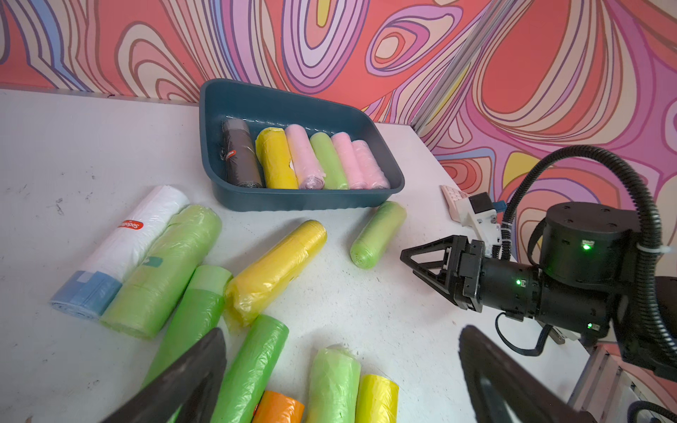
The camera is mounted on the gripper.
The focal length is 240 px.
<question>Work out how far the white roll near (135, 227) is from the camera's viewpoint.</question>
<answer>around 259 mm</answer>
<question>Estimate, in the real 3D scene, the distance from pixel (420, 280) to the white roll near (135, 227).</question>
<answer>around 421 mm</answer>
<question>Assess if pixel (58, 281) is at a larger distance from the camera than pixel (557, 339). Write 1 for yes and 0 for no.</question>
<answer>0</answer>
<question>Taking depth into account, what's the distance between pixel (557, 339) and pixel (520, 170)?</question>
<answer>around 370 mm</answer>
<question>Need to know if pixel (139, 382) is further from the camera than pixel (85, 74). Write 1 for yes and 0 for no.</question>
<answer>0</answer>
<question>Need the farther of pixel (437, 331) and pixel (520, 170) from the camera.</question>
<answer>pixel (520, 170)</answer>
